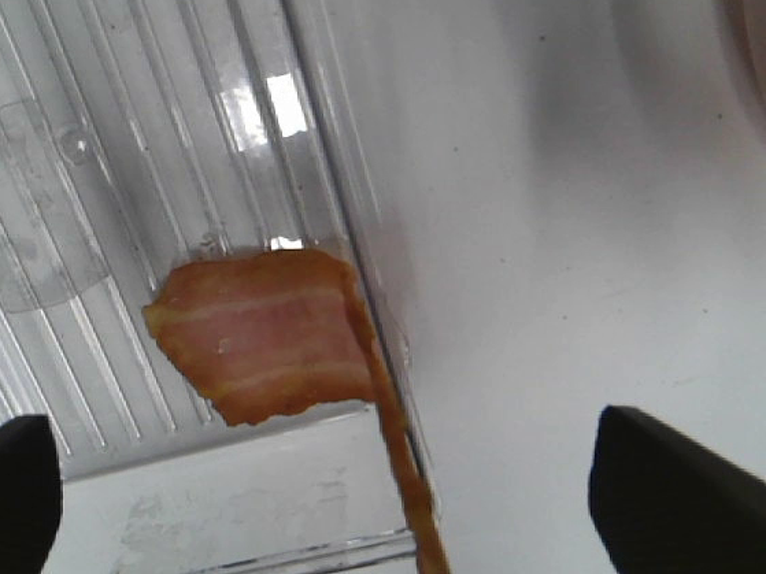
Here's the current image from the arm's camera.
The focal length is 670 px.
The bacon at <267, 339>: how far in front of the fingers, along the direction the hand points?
6.3 cm
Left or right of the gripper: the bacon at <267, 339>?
Left
